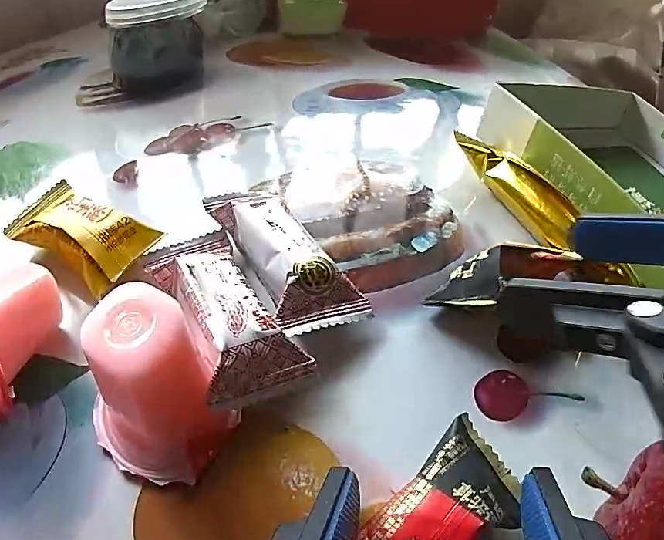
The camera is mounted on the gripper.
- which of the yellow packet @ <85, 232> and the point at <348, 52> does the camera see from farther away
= point at <348, 52>
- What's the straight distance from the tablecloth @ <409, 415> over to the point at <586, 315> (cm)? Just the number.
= 6.2
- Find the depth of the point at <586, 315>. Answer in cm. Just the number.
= 11.0
